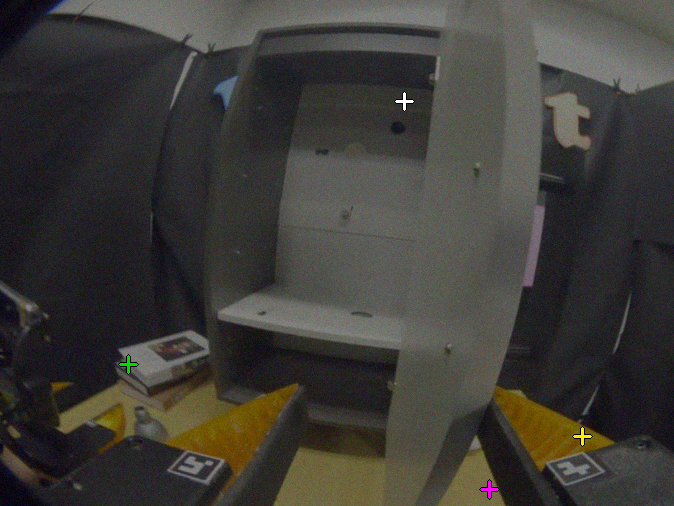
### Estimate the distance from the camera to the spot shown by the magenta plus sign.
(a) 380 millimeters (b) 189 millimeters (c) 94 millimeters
(a) 380 millimeters

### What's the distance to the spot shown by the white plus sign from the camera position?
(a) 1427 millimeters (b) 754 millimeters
(b) 754 millimeters

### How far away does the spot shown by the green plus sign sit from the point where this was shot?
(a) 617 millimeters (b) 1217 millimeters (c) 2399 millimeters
(a) 617 millimeters

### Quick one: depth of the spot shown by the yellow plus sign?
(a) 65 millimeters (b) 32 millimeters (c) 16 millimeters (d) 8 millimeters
(a) 65 millimeters

